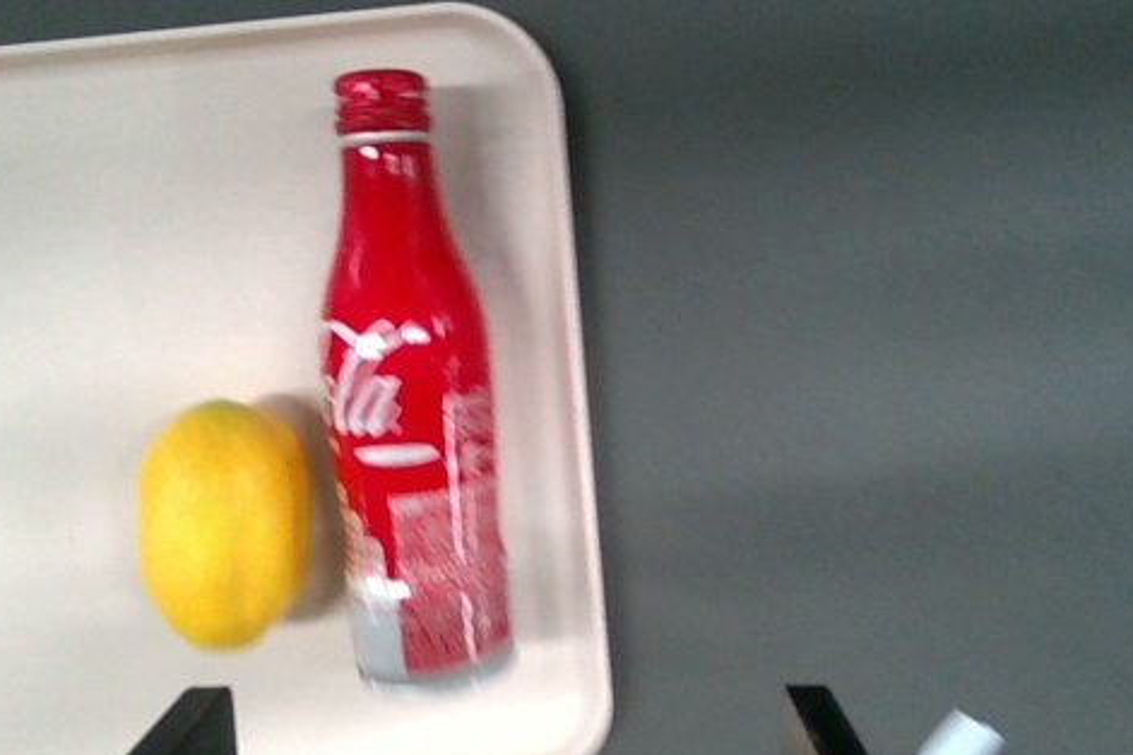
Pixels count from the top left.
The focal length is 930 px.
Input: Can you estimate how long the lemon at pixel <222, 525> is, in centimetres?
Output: 7.8cm
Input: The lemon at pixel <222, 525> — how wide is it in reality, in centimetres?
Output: 5.1cm
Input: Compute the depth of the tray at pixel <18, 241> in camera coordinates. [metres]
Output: 0.311m
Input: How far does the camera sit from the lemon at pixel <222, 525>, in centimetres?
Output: 27.3cm
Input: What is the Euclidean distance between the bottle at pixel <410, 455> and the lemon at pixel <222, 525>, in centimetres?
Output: 5.9cm
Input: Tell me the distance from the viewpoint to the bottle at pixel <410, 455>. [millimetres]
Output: 273mm
